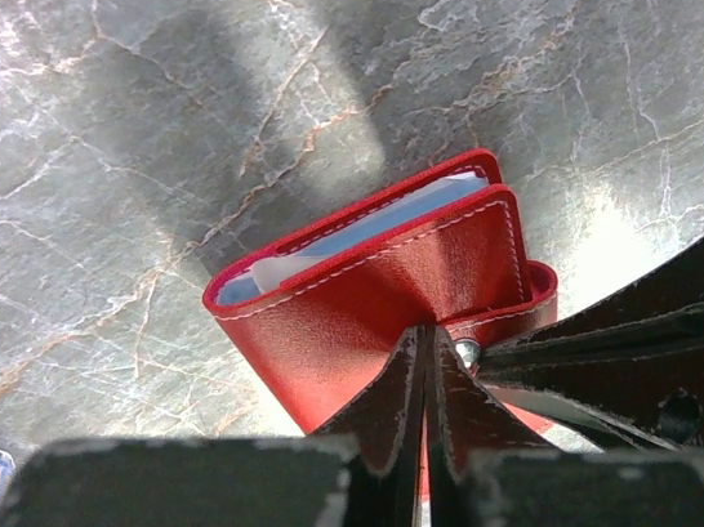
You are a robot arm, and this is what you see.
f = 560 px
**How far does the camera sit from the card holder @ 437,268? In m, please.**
Close to 0.138 m.

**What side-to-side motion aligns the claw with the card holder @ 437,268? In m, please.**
Best guess: 0.003 m right.

